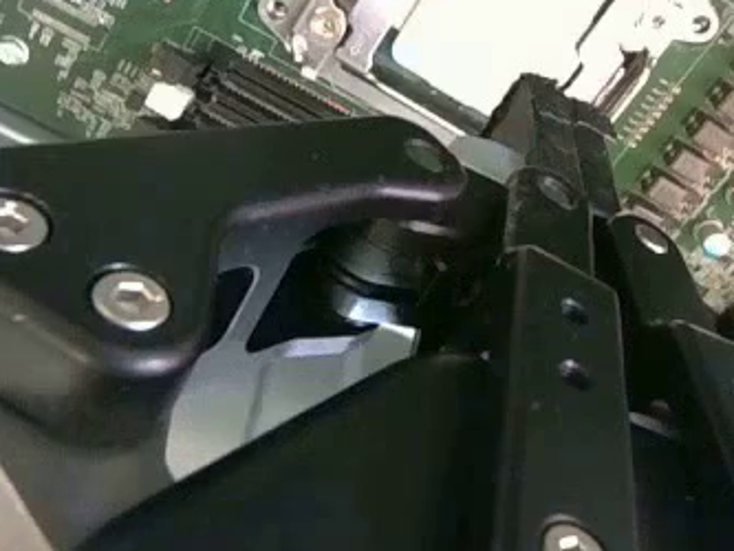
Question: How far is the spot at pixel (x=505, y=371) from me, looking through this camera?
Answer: about 8.0 centimetres

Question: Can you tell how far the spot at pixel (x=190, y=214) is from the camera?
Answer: about 8.4 centimetres

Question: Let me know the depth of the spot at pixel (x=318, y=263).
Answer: about 10.8 centimetres

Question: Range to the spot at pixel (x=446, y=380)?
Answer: about 8.4 centimetres

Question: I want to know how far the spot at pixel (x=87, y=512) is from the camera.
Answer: about 6.9 centimetres

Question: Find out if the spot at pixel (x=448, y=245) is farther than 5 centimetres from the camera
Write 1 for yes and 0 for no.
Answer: 1

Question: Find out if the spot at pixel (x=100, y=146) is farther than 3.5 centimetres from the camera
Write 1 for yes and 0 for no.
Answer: 1

